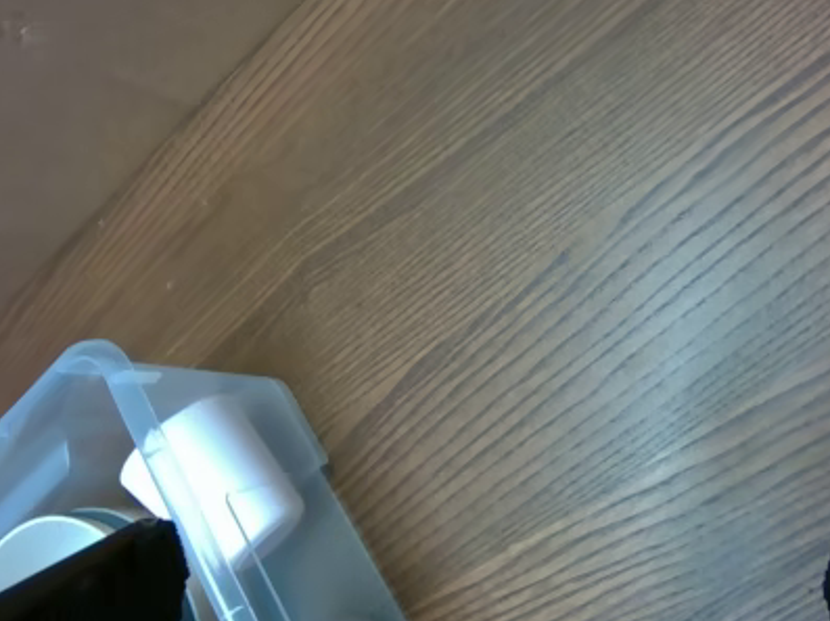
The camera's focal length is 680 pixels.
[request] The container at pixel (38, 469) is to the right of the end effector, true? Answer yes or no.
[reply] no
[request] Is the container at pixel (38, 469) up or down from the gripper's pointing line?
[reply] down
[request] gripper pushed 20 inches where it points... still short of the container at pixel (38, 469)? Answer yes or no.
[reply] no
